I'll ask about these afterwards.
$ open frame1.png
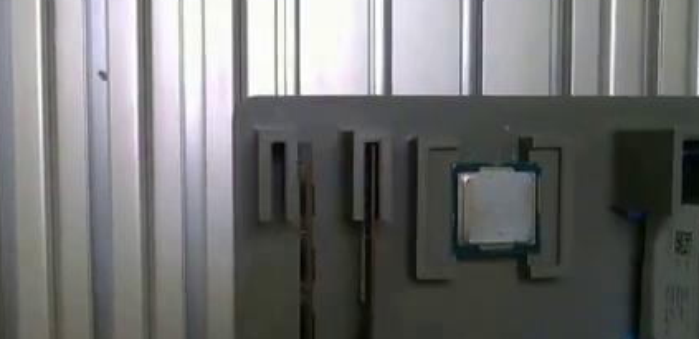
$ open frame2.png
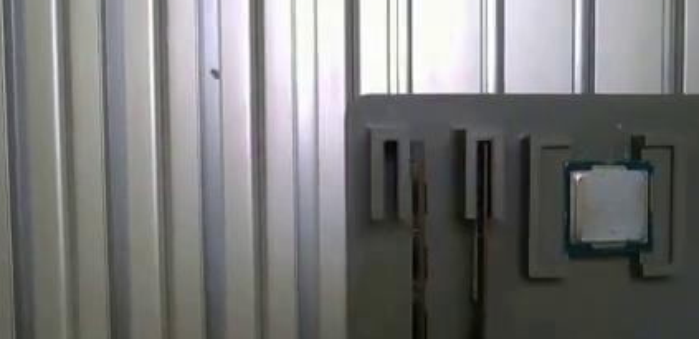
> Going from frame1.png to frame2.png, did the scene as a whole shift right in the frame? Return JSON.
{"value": "yes"}
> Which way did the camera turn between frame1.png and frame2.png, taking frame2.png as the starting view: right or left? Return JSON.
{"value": "right"}
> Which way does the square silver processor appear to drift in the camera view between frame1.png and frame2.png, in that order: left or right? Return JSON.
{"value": "right"}
